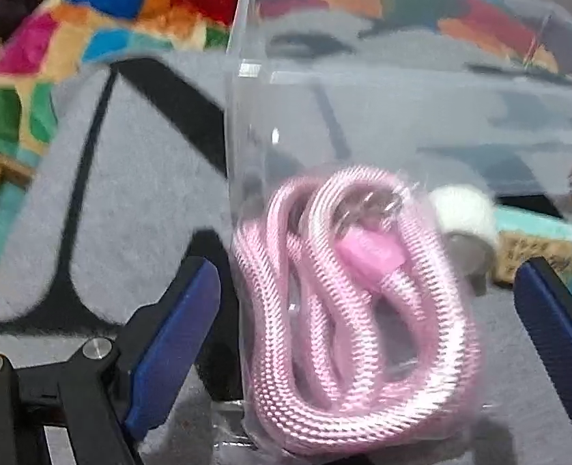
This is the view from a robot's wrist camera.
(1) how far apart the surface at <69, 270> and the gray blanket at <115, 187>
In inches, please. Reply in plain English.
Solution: In the real scene, the surface at <69, 270> and the gray blanket at <115, 187> are separated by 2.0 inches, point to point.
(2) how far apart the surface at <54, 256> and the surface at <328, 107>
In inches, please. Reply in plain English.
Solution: In the real scene, the surface at <54, 256> and the surface at <328, 107> are separated by 5.5 inches, point to point.
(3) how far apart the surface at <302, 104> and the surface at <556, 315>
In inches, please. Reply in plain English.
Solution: In the real scene, the surface at <302, 104> and the surface at <556, 315> are separated by 4.6 inches, point to point.
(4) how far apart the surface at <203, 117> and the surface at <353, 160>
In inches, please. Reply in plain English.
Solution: In the real scene, the surface at <203, 117> and the surface at <353, 160> are separated by 4.2 inches, point to point.
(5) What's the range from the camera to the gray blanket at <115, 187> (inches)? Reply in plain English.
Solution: The gray blanket at <115, 187> has a depth from the camera of 7.9 inches.
